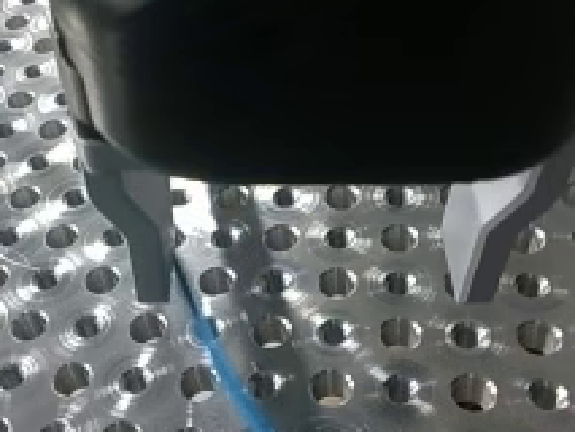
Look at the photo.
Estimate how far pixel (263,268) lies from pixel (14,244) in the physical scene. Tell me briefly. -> Roughly 6.6 cm.
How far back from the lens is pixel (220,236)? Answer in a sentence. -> That's 20.5 cm.
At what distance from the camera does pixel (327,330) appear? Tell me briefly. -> 18.2 cm, roughly.
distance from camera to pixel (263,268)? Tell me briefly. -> Somewhere near 19.5 cm.
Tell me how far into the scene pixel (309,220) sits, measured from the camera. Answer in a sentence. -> The depth is 20.5 cm.
